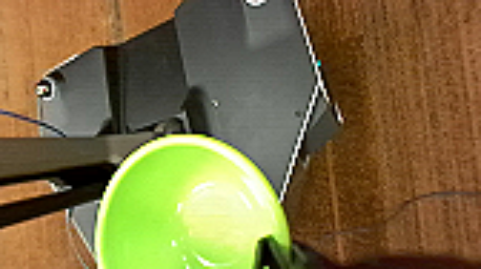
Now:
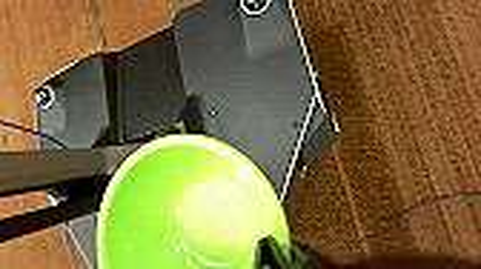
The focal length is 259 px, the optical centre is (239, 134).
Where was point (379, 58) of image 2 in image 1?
[391, 79]
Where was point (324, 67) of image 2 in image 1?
[335, 78]
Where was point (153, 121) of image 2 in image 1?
[155, 112]
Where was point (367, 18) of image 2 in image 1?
[387, 35]
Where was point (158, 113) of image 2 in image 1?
[161, 105]
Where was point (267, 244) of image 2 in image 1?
on the gripper
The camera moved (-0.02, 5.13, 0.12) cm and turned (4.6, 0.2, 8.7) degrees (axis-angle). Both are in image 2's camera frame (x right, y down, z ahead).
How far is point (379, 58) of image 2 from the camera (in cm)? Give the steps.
Same point in image 1: (391, 79)
Lens distortion: small
Corrected for the turn = (391, 79) rotated by (-4.6, -0.2, -8.7) degrees = (379, 79)
Disparity in y = 79 - 58 = 21 px
Pixels from centre = 79 - 134 = -55 px
Depth = (focal length × move down - pixels from centre × move ahead) / disparity = (259 × 5.13 - (-55) × 0.12) / 21 = (1328.67 - (-6.6)) / 21 = 1335.27 / 21 = 63.6 cm
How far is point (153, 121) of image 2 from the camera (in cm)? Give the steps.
Same point in image 1: (155, 112)
Lens distortion: small
Corrected for the turn = (155, 112) rotated by (-4.6, -0.2, -8.7) degrees = (153, 146)
Disparity in y = 146 - 121 = 25 px
Pixels from centre = 146 - 134 = 12 px
Depth = (focal length × move down - pixels from centre × move ahead) / disparity = (259 × 5.13 - 12 × 0.12) / 25 = (1328.67 - 1.44) / 25 = 1327.23 / 25 = 53.1 cm
